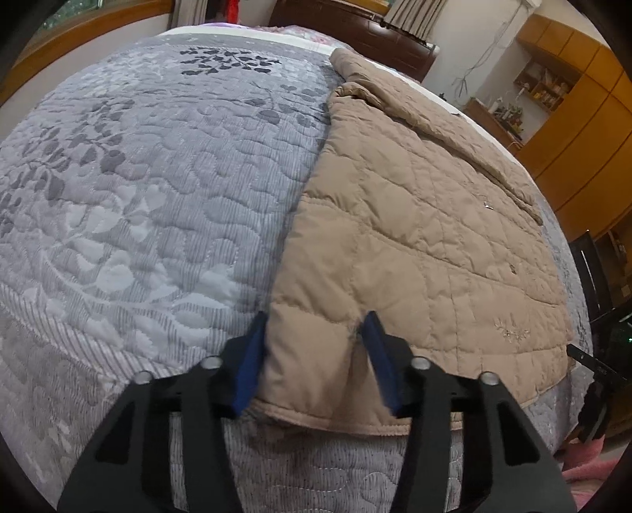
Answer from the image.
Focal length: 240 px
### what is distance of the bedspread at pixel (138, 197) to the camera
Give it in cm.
Around 12.2 centimetres.

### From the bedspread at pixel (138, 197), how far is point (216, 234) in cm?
Just about 6.5 centimetres.

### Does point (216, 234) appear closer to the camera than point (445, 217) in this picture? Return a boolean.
True

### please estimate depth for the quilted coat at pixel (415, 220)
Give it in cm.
That's 16.7 centimetres.

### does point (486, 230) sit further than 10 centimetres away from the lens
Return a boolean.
True

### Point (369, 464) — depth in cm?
It's about 9.8 centimetres away.

